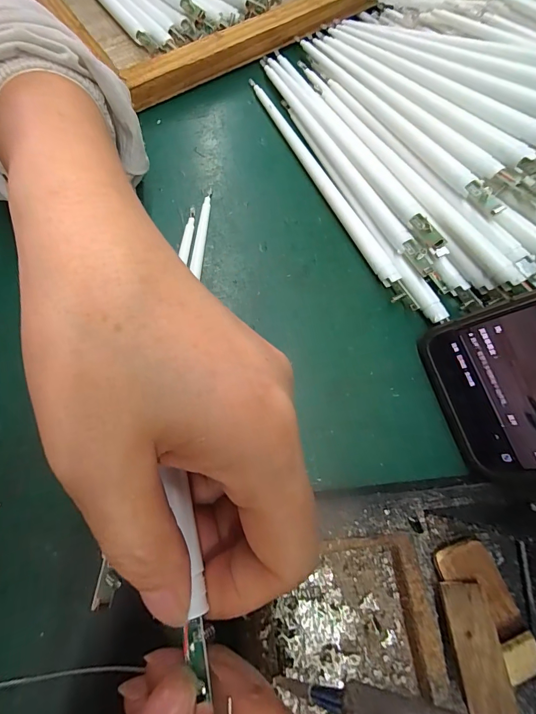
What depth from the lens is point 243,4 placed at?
23.2cm

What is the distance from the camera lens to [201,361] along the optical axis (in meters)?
0.090

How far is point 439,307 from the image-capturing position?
0.217 metres

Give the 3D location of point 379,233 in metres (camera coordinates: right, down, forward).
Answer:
(0.066, -0.081, 0.219)

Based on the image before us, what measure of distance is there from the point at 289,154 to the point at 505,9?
155mm

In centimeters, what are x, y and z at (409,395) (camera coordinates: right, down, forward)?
(7.4, 1.5, 21.6)

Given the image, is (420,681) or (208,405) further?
(420,681)

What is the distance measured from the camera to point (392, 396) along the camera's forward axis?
21.4 cm

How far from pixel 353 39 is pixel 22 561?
39.1 centimetres

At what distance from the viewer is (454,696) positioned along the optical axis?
0.596 ft

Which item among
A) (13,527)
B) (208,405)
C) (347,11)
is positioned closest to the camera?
(208,405)

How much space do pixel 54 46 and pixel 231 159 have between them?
0.130 m

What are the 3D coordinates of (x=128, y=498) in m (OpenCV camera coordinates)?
(-0.037, 0.034, 0.095)

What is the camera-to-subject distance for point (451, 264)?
0.222 m

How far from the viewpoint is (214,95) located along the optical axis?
0.236m

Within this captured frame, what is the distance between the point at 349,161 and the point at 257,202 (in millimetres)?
68

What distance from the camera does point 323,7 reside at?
24.1cm

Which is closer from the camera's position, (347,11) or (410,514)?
(410,514)

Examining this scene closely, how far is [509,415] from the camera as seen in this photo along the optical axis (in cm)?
19.1

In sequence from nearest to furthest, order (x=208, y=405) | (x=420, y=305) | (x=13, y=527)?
(x=208, y=405), (x=13, y=527), (x=420, y=305)

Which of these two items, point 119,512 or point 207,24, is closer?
point 119,512

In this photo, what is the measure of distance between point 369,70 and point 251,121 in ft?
0.299
